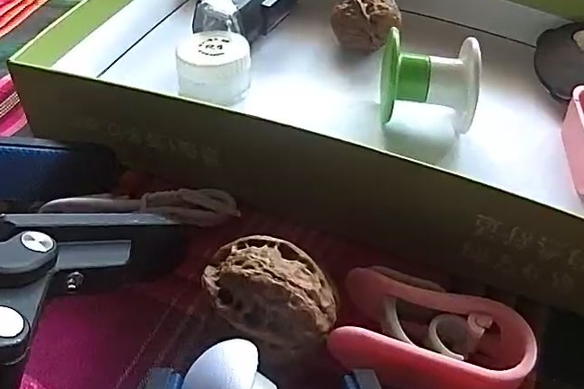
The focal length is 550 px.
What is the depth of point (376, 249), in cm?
15.4
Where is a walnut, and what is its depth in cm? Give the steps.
Position in the image: (268, 289)
Endpoints: (239, 331), (306, 253)
Size in pixels = sqrt((306 - 239)**2 + (331 - 253)**2) = 103 px
True size ~ 2.3 cm
Depth = focal length * true size / size in pixels = 550 * 2.3 / 103 = 12.3 cm
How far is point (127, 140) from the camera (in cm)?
16.5
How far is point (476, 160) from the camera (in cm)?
17.5
